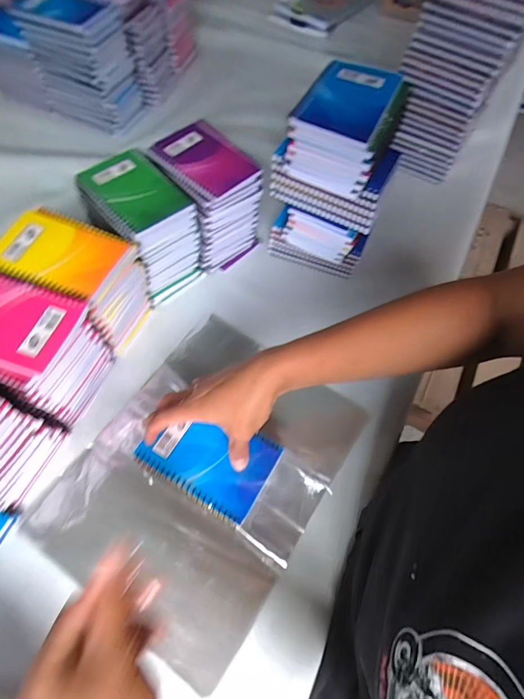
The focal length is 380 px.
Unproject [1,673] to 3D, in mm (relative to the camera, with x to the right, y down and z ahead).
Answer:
(-239, 297, 348)

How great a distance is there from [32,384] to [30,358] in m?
0.024

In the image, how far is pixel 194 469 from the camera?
1.256ft

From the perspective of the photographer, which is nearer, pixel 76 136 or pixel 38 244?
pixel 38 244

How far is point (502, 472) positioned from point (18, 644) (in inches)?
17.50

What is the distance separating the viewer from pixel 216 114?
0.815 meters

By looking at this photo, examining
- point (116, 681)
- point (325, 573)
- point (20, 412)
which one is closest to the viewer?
point (116, 681)

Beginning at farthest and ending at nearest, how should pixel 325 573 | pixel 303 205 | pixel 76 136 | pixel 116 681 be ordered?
1. pixel 76 136
2. pixel 303 205
3. pixel 325 573
4. pixel 116 681

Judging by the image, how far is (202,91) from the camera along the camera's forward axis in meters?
0.802

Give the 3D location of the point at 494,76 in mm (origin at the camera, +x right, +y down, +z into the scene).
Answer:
(326, -382, 531)

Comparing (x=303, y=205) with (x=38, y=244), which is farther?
(x=303, y=205)

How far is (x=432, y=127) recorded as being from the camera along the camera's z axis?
616mm

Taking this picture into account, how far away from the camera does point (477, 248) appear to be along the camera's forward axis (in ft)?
4.716

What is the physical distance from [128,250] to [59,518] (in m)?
0.297

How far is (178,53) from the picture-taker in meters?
0.756

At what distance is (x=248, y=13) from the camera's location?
0.929 metres

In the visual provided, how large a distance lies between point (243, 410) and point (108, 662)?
0.608ft

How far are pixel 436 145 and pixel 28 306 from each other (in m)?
0.652

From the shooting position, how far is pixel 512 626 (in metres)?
0.155

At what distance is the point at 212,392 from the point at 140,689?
0.202m

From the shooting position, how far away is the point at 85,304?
0.371 metres

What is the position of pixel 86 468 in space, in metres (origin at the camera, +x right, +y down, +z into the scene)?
(-0.201, 0.136, 0.433)
